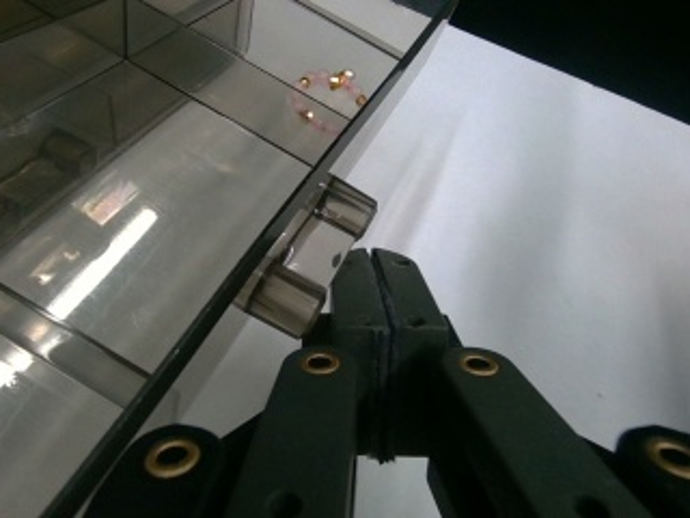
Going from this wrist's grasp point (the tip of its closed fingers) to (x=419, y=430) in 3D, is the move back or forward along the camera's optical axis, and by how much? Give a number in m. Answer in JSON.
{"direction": "back", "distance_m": 0.047}

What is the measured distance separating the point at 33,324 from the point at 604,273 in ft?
0.60

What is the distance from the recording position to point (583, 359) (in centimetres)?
14.8

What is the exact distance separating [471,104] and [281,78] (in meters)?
0.09

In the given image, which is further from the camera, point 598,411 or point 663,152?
point 663,152

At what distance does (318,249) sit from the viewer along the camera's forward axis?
7.8 cm

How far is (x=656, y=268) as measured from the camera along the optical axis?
0.19 m

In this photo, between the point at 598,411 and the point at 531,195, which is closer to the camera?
the point at 598,411

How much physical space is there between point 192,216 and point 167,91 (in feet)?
0.20

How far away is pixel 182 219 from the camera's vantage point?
0.14 metres

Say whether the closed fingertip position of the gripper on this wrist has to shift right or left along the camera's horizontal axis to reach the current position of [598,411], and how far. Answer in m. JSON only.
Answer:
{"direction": "right", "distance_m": 0.068}

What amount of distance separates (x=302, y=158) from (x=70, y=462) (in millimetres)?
116

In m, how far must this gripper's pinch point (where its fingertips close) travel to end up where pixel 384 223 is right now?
0.05

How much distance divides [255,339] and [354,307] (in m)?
0.06

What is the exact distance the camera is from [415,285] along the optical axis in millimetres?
76

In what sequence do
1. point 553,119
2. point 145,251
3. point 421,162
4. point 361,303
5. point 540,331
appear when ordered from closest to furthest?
point 361,303 → point 145,251 → point 540,331 → point 421,162 → point 553,119

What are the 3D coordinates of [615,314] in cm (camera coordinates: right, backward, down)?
(9.4, -16.5, 1.9)

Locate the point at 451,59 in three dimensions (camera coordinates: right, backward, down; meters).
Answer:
(0.055, -0.245, -0.104)

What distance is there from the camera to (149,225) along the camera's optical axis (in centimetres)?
13.3

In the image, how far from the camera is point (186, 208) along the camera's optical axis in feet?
0.46

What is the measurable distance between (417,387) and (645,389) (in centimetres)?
12.0

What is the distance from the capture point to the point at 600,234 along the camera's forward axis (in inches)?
7.46

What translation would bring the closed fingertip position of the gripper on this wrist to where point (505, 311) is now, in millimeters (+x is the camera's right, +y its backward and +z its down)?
(46, -37, 9)

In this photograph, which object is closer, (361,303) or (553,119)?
(361,303)

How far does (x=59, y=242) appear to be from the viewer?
0.401 feet

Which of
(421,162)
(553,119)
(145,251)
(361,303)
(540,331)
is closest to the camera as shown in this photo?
(361,303)

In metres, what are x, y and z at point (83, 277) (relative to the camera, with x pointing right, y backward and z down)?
(-0.068, -0.118, 0.005)
